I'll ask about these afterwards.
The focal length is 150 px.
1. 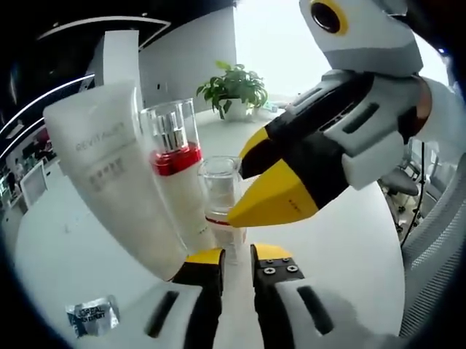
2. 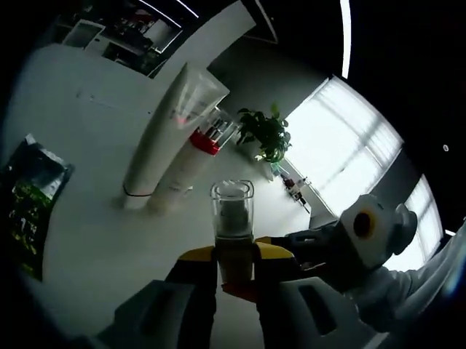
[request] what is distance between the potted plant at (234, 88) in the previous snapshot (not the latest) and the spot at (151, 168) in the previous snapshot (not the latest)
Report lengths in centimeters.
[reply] 73.2 cm
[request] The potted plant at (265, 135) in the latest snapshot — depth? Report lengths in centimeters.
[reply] 86.0 cm
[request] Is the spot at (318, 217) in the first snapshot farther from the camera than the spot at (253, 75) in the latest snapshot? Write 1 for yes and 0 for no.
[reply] 0
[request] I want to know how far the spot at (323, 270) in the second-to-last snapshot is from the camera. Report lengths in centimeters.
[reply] 12.9 cm
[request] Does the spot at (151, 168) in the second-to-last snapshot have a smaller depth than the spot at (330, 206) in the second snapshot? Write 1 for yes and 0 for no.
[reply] 1
